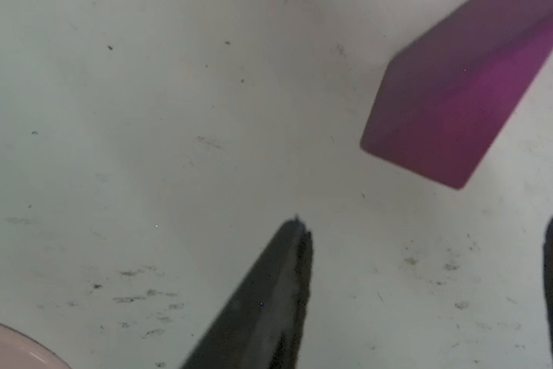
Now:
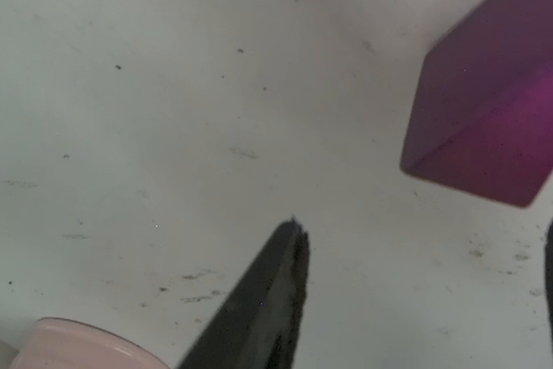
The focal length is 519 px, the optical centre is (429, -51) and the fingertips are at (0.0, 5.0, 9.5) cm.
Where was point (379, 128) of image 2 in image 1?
[339, 126]
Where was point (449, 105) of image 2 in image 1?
[406, 96]
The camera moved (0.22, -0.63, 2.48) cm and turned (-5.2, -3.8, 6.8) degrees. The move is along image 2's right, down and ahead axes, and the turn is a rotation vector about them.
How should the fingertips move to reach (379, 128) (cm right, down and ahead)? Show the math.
In image 1: (339, 126)
Lens distortion: small
Without the rotation = (339, 126) rotated by (5.2, 3.8, -6.8) degrees = (394, 81)
Parallax in y = 81 - 128 = -47 px
Pixels from centre = 81 - (-51) = 132 px
Depth = (focal length * move down - pixels from centre * move ahead) / parallax = (519 * (-0.63) - 132 * 2.48) / (-47) = (-326.97 - 327.36) / (-47) = -654.33 / (-47) = 13.9 cm
Right of the camera ~ -1.3 cm
Down from the camera ~ 4.5 cm
From the fingertips = (right, down, depth) - fingertips = (-1.3, 4.5, 13.9) - (0.0, 5.0, 9.5) = (-1.3, -0.5, 4.4) cm
Between the fingers? no
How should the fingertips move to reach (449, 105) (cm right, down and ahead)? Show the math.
In image 1: (406, 96)
Lens distortion: small
Without the rotation = (406, 96) rotated by (5.2, 3.8, -6.8) degrees = (455, 46)
Parallax in y = 46 - 105 = -59 px
Pixels from centre = 46 - (-51) = 97 px
Depth = (focal length * move down - pixels from centre * move ahead) / parallax = (519 * (-0.63) - 97 * 2.48) / (-59) = (-326.97 - 240.56) / (-59) = -567.53 / (-59) = 9.6 cm
Right of the camera ~ 0.4 cm
Down from the camera ~ 2.7 cm
From the fingertips = (right, down, depth) - fingertips = (0.4, 2.7, 9.6) - (0.0, 5.0, 9.5) = (0.4, -2.3, 0.1) cm
Between the fingers? no
